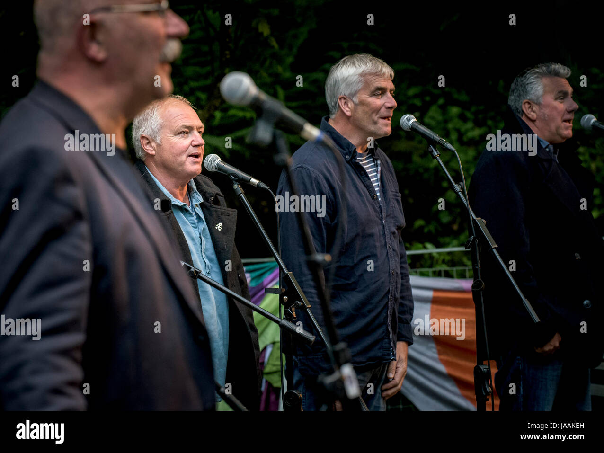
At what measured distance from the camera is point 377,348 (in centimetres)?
276

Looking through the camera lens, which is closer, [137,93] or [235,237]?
[137,93]

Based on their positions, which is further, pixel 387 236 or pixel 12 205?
pixel 387 236

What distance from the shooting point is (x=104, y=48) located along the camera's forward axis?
1126mm

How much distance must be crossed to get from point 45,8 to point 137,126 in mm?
1957

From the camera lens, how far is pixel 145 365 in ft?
3.48

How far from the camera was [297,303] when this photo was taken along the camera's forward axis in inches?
97.2

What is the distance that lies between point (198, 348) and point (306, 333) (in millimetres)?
1244

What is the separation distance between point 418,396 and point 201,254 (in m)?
2.14

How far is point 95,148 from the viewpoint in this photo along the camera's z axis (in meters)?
1.10

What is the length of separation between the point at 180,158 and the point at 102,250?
1934 mm

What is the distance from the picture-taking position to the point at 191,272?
240 cm

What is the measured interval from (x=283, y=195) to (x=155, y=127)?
787 mm

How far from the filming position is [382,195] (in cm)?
300

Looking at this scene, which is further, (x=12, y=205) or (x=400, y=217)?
(x=400, y=217)

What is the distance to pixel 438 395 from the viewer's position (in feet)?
13.3

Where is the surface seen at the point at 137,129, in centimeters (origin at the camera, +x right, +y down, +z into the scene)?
(-85, -50, 303)

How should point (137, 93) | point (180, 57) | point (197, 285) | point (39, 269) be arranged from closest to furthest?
point (39, 269), point (137, 93), point (197, 285), point (180, 57)

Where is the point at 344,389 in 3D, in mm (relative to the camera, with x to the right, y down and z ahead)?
(102, 388, 1393)

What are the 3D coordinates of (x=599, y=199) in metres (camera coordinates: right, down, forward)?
(2.79, -0.25, 5.52)

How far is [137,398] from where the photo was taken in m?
1.05

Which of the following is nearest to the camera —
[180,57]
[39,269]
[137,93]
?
[39,269]
